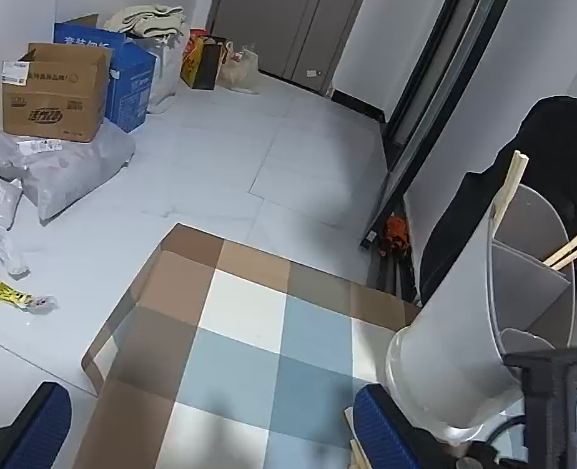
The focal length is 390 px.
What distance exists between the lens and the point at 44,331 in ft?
1.946

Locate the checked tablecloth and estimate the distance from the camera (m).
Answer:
(243, 312), 0.285 m

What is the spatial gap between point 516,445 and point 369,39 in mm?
2289

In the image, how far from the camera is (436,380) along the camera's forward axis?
0.239 m

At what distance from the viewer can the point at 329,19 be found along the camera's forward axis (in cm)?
207.4

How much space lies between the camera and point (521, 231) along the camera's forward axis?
255mm

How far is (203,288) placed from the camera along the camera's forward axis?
288 millimetres

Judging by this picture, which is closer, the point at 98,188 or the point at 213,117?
the point at 98,188

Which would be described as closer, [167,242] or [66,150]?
[167,242]

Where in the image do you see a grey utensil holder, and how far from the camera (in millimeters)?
(454,312), 234 millimeters

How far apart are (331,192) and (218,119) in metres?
0.561

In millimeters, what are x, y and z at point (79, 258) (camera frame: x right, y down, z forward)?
(-453, 45, 753)

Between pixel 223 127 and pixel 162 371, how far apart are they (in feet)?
4.527

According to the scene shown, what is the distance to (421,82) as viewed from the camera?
1.909m

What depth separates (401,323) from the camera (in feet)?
1.149

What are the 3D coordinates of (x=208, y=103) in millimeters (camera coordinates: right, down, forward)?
(-333, -592, 1625)

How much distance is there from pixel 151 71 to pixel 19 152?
565 mm

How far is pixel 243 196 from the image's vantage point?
1.162 m

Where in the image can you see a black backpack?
(572,162)

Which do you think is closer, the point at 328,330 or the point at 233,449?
the point at 233,449
